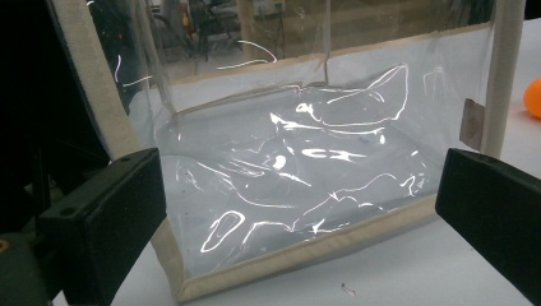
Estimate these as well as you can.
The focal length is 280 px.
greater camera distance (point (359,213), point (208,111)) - Point (208,111).
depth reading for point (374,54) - 18.0 in.
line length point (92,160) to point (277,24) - 45.4 in.
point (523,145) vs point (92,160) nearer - Point (523,145).
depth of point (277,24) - 19.0 in.
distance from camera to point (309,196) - 7.9 in.
